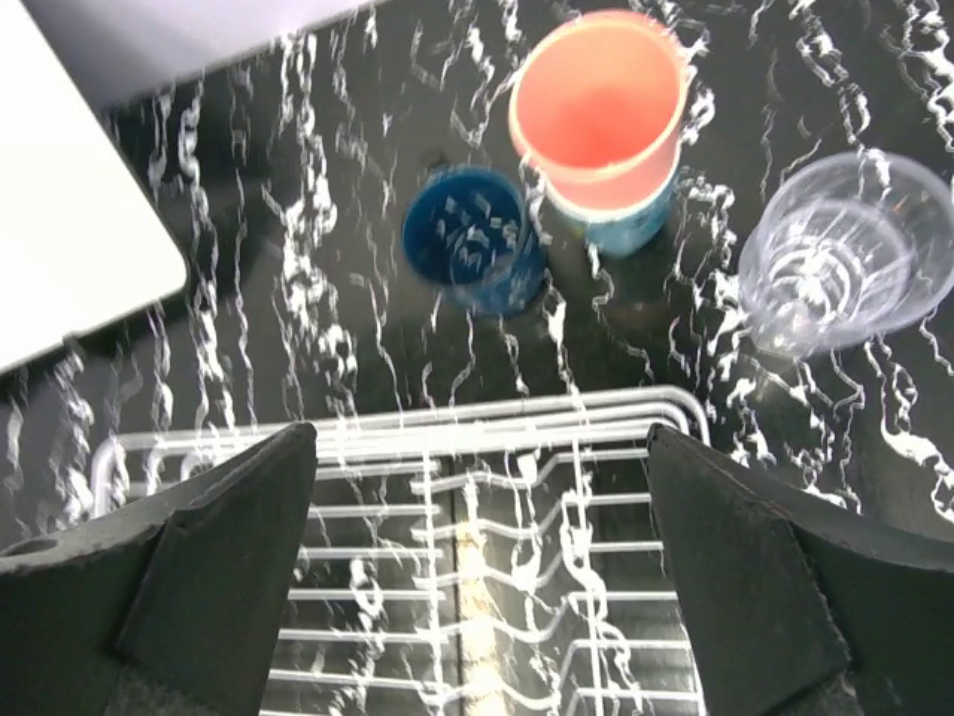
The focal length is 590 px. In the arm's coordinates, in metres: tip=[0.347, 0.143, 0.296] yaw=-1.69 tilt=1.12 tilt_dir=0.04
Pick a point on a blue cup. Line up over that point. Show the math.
Blue cup: pixel (468, 234)
Spot straight below the gripper: (610, 474)
Error right in the image ≈ -0.091 m
Error up in the image ≈ 0.179 m
Image right, in the arm's axes = (cos(yaw), sin(yaw)) = (cos(-1.69), sin(-1.69)) = (-0.119, -0.993)
Image up, in the arm's axes = (-sin(yaw), cos(yaw)) = (0.993, -0.119)
Move = error right × image right + error up × image up = -0.091 × (-0.119, -0.993) + 0.179 × (0.993, -0.119) = (0.189, 0.069) m
Goal = tip + move = (0.347, 0.143) + (0.189, 0.069) = (0.536, 0.212) m
Length of the move = √(0.189² + 0.069²) = 0.201 m
Lined up already (within 0.02 m)? 0.201 ≥ 0.02, so no
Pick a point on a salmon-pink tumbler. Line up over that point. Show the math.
Salmon-pink tumbler: pixel (598, 100)
Spot straight below the gripper: (610, 474)
Error right in the image ≈ 0.022 m (measured parallel to the ground, though from here the point appears left of the landing spot)
Error up in the image ≈ 0.197 m
Image right, in the arm's axes = (cos(yaw), sin(yaw)) = (cos(-1.69), sin(-1.69)) = (-0.119, -0.993)
Image up, in the arm's axes = (-sin(yaw), cos(yaw)) = (0.993, -0.119)
Move = error right × image right + error up × image up = 0.022 × (-0.119, -0.993) + 0.197 × (0.993, -0.119) = (0.193, -0.045) m
Goal = tip + move = (0.347, 0.143) + (0.193, -0.045) = (0.540, 0.098) m
Length of the move = √(0.193² + (-0.045)²) = 0.198 m
Lined up already (within 0.02 m)? 0.198 ≥ 0.02, so no
